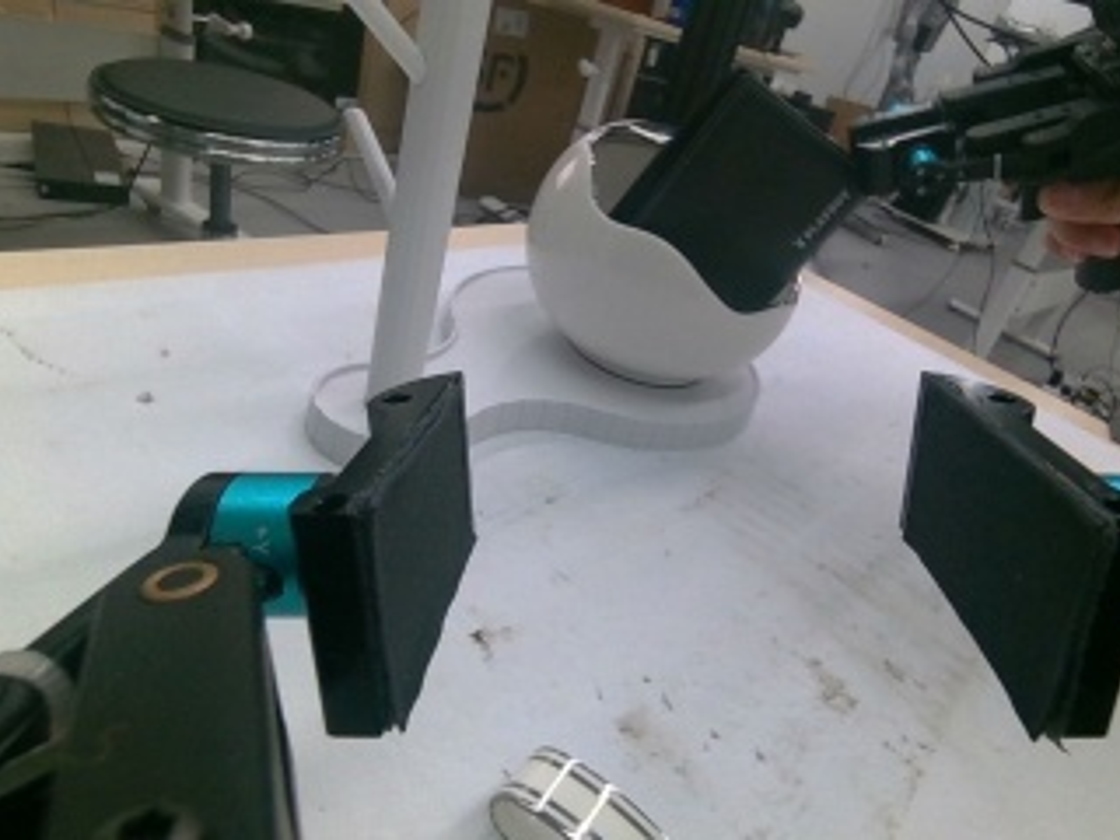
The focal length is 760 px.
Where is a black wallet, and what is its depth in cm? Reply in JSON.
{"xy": [743, 190], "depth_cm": 31.0}
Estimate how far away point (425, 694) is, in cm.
20.4
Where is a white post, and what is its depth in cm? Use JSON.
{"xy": [435, 173], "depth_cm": 24.6}
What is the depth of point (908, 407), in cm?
48.2
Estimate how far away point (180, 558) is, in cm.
6.9
